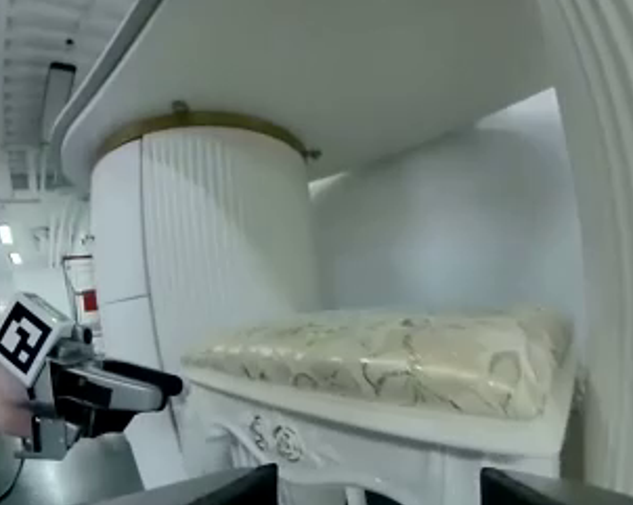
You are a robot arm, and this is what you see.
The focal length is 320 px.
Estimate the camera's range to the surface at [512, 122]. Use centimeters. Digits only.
52.2
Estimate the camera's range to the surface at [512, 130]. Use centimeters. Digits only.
52.2
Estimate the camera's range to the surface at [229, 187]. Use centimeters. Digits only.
45.2
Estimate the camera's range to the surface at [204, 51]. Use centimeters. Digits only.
35.8
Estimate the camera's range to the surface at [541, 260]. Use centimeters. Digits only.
47.7
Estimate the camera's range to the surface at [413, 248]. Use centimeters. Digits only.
67.4
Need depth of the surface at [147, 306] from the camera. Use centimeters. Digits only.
40.8
